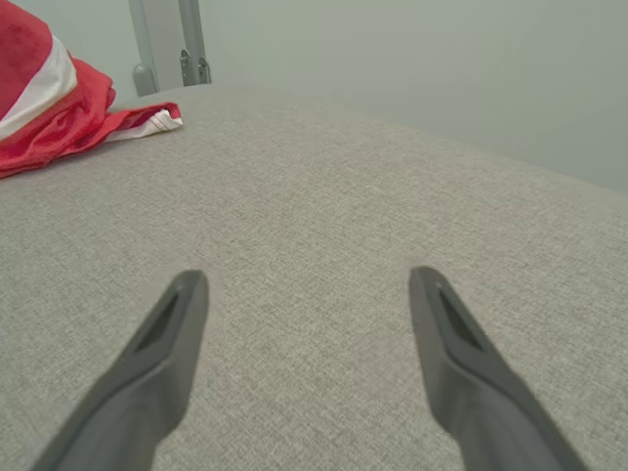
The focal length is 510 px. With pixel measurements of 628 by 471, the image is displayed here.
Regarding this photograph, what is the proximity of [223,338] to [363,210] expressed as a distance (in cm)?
12.4

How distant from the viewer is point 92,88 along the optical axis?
0.420 metres

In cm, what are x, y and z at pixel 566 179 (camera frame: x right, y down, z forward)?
(17.8, -3.9, 36.7)

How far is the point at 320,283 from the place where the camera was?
0.249m

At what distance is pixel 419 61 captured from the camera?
73.2 cm

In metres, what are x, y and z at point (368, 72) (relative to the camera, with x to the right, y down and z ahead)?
(0.085, -0.257, 0.802)

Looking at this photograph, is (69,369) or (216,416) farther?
(69,369)

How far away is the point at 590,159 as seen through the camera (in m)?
0.625

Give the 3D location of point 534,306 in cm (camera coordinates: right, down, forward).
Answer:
(9.9, 3.2, 23.1)

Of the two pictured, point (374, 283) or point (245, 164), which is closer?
point (374, 283)

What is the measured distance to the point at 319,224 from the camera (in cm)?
29.2

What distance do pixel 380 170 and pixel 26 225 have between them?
23.6 centimetres

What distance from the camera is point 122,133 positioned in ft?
1.358

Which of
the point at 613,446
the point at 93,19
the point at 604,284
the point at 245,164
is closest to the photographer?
the point at 613,446

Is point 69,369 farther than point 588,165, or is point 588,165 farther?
point 588,165

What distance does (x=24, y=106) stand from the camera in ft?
1.207

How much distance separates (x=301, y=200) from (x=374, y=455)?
6.92 inches

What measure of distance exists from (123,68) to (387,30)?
1.830ft

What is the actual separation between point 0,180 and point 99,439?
37.1 centimetres

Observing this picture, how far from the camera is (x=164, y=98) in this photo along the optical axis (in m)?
0.526

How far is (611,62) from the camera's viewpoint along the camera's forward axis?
56.6 cm

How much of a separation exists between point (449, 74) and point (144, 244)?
55.7cm

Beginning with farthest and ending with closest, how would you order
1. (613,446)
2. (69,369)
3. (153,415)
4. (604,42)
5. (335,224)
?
1. (604,42)
2. (335,224)
3. (69,369)
4. (613,446)
5. (153,415)
